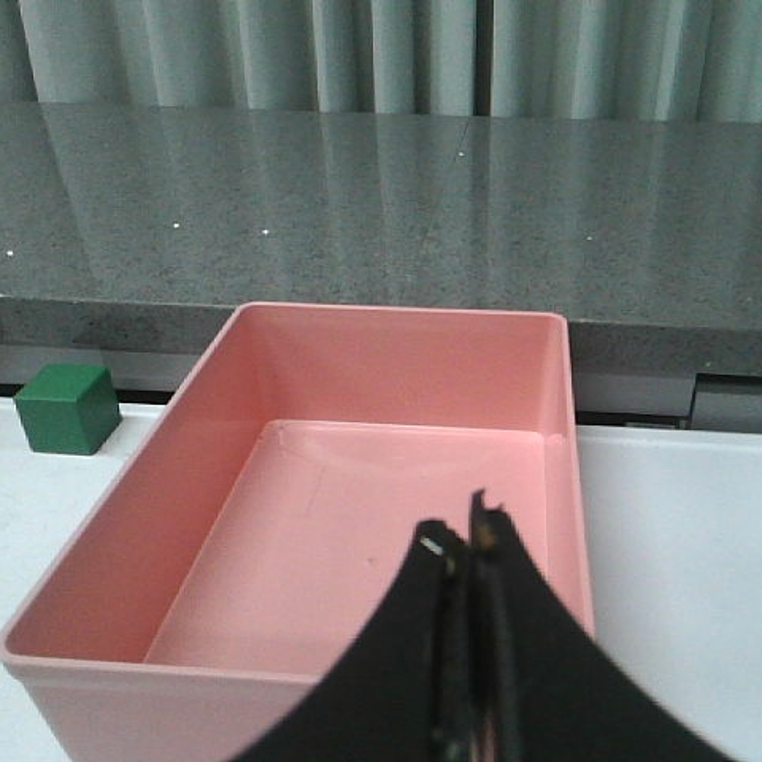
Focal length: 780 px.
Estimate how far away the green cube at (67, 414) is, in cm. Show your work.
Actual size ≈ 6.7 cm
Endpoints: (67, 364), (67, 453)
Size in pixels = 453 - 364 = 89 px
Distance from the camera = focal length * actual size / size in pixels = 780 * 6.7 / 89 = 58.7 cm
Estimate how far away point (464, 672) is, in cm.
9.6
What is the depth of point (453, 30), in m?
1.087
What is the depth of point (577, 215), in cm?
77.8
